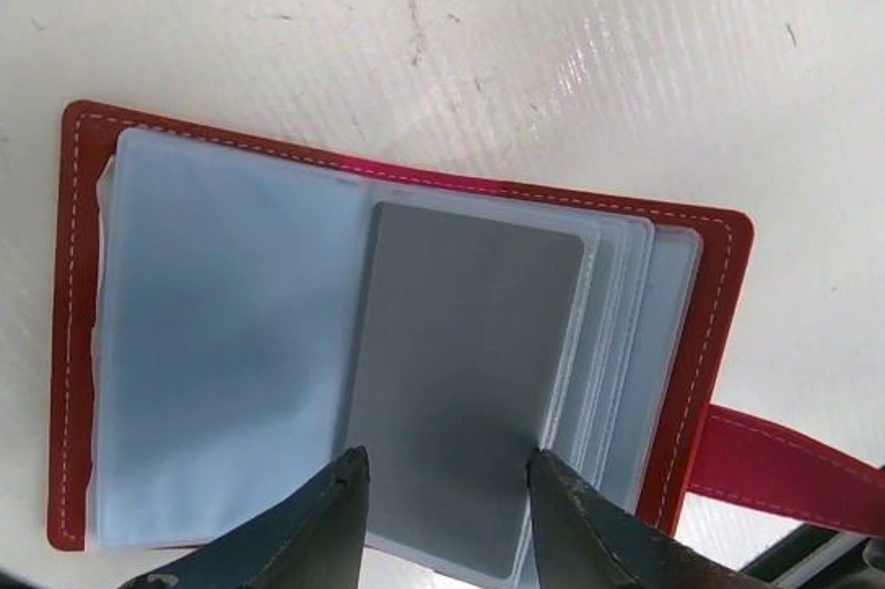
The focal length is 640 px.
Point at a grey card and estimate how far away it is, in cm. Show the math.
Pixel: (469, 293)
Edge pixels: (420, 562), (481, 218)
Span in pixels = √((481 - 420)² + (562 - 218)²) = 349 px
True span ≈ 8.7 cm
Depth = focal length · true span / span in pixels = 640 · 8.7 / 349 = 16.0 cm
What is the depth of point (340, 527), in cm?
11.3
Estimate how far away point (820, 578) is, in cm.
25.0
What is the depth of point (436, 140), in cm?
16.0
